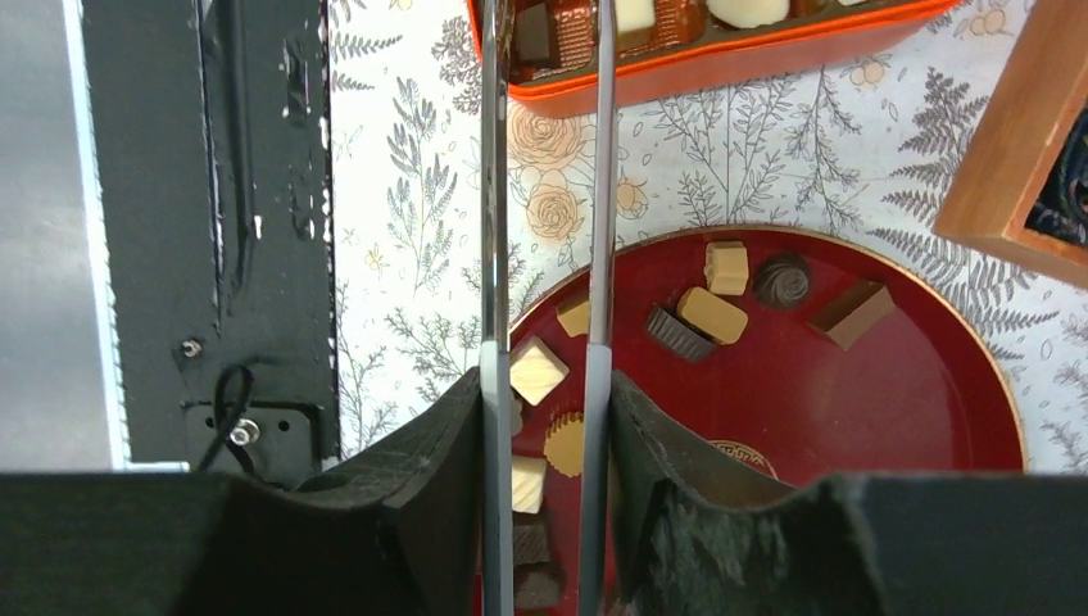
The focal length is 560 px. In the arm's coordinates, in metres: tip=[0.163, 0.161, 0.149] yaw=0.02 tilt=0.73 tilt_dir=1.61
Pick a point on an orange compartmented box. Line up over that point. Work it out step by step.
Orange compartmented box: at (697, 54)
Spot straight below the gripper: (554, 314)
Error right in the image ≈ 0.056 m
Error up in the image ≈ 0.107 m
Image right, in the arm's axes = (cos(yaw), sin(yaw)) = (cos(0.02), sin(0.02)) = (1.000, 0.020)
Image up, in the arm's axes = (-sin(yaw), cos(yaw)) = (-0.020, 1.000)
Move = error right * image right + error up * image up = 0.056 * (1.000, 0.020) + 0.107 * (-0.020, 1.000) = (0.054, 0.108) m
Goal = tip + move = (0.163, 0.161) + (0.054, 0.108) = (0.217, 0.269) m
Length of the move = sqrt(0.054^2 + 0.108^2) = 0.121 m
Already lined up (within 0.02 m)? 0.121 >= 0.02, so no
